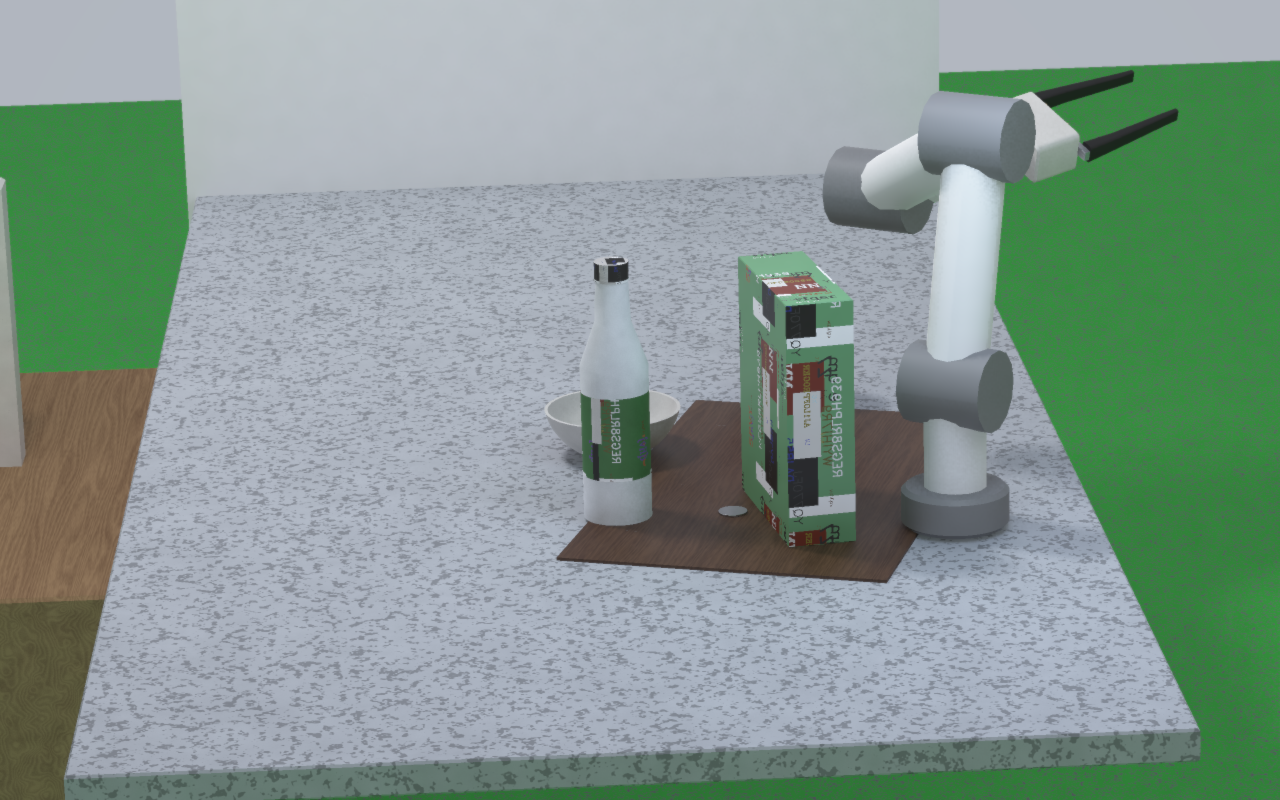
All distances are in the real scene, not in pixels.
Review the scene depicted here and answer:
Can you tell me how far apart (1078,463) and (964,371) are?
7.618 feet

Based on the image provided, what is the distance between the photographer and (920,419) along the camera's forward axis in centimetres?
351.4

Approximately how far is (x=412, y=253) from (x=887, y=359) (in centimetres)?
66.7

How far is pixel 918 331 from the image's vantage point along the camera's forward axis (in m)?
4.13

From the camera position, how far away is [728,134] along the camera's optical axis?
4.75 meters

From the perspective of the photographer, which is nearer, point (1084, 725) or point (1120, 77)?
point (1084, 725)

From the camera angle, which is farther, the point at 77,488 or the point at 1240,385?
the point at 1240,385

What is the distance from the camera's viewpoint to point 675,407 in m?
3.77

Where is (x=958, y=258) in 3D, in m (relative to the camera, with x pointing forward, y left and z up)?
(3.476, -0.271, 0.120)

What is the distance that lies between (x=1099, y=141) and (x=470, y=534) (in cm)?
69.0

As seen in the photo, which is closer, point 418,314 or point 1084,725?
point 1084,725

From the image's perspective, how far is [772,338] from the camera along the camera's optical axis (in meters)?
3.49

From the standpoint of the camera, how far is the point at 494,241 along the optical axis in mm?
4512

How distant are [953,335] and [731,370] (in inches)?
22.16

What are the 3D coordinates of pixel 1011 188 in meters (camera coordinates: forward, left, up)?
(7.276, -0.661, 0.376)

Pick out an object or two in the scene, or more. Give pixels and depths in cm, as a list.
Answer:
- bottle (615, 406): 353.5 cm

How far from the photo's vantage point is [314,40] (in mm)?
4693

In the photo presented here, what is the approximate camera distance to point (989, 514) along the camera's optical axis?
3.51 metres
